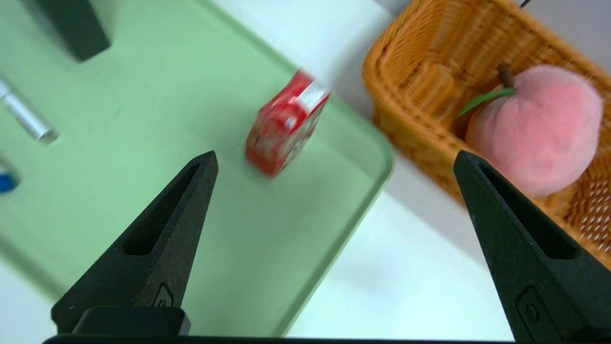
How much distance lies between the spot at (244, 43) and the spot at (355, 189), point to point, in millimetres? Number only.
184

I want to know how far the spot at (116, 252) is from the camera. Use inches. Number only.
2.7

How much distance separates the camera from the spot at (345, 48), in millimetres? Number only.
346

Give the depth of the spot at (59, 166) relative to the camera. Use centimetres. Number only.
23.5

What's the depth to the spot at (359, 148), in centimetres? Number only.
30.0

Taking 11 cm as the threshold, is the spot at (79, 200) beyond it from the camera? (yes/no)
Yes

